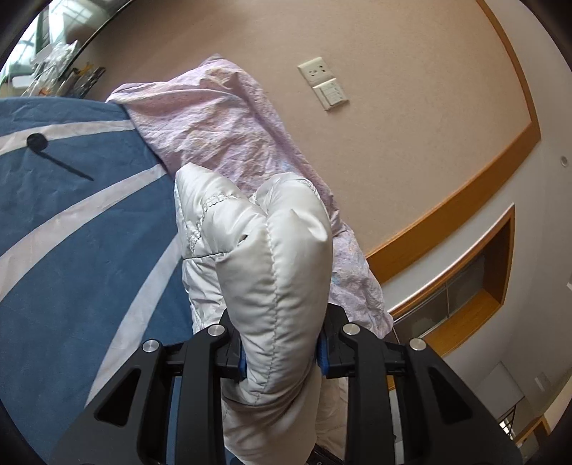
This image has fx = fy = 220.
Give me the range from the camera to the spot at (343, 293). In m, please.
0.645 m
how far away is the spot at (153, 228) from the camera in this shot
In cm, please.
29.2 cm
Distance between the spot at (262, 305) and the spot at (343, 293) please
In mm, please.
630 mm
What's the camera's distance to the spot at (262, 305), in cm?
6.5 cm
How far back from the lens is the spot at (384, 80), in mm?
549 mm
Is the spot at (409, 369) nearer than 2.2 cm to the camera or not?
no
